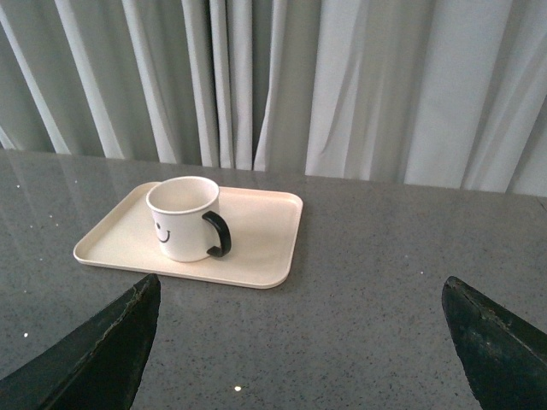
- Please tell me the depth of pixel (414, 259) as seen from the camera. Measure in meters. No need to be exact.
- 0.47 meters
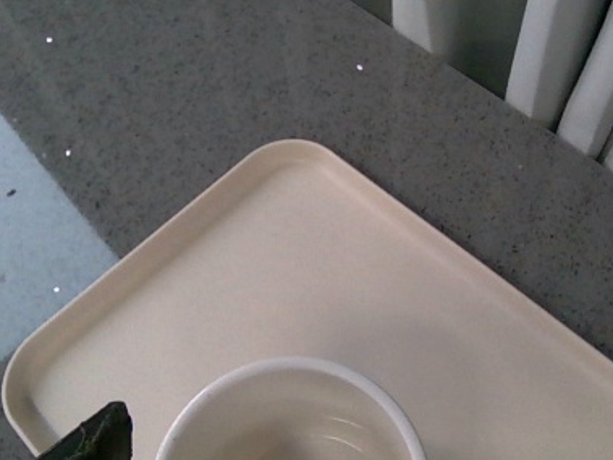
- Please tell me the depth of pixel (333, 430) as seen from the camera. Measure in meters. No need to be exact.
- 0.30 meters
